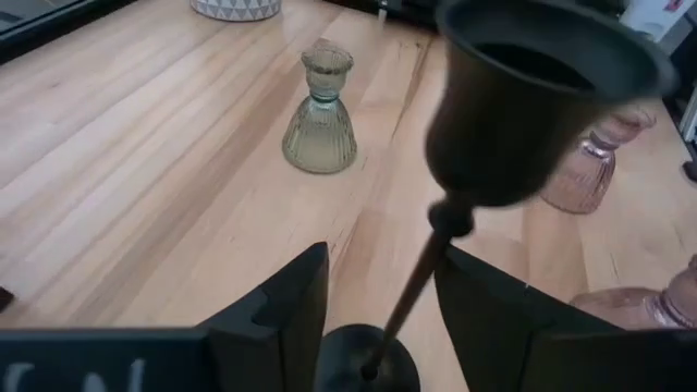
Camera-to-spot at pixel [99, 279] range?
a: 318 mm
b: 224 mm
c: 158 mm
b

Tell which is farther away: the spot at pixel [135, 250] or the black candle stick holder at [488, 136].
a: the black candle stick holder at [488, 136]
b: the spot at pixel [135, 250]
b

Are the camera and the spot at pixel [374, 135] less than 730 mm apart?
a: No
b: Yes
b

At what distance from the camera does the spot at pixel [356, 230] appear?
a: 2156 mm
b: 276 mm
c: 548 mm
d: 1087 mm
b

the depth at the spot at pixel [424, 211]?
a: 482 mm
b: 298 mm
c: 184 mm
b

